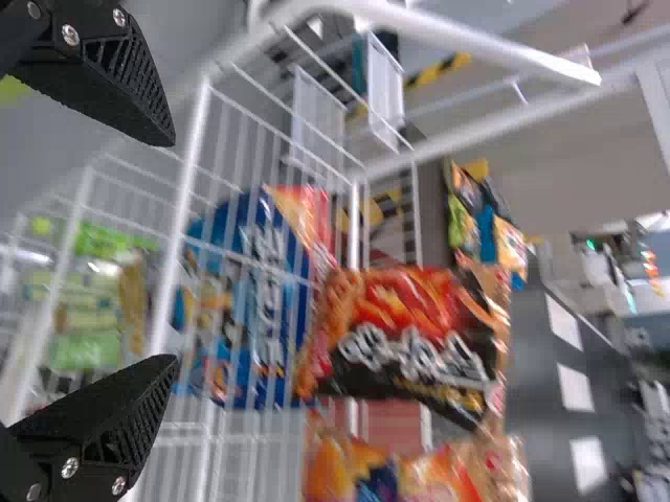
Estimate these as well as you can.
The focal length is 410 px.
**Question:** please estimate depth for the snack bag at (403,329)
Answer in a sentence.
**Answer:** The camera is separated from the snack bag at (403,329) by 397 mm.

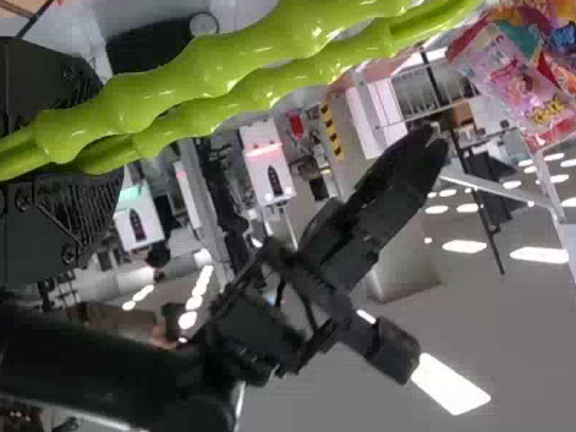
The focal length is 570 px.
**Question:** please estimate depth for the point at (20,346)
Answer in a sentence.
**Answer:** The camera is separated from the point at (20,346) by 466 mm.

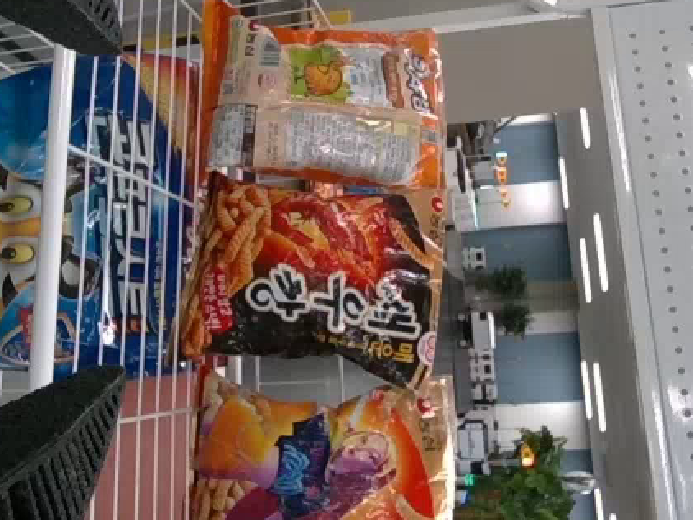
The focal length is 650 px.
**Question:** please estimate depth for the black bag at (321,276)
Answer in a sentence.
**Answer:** The camera is separated from the black bag at (321,276) by 514 mm.

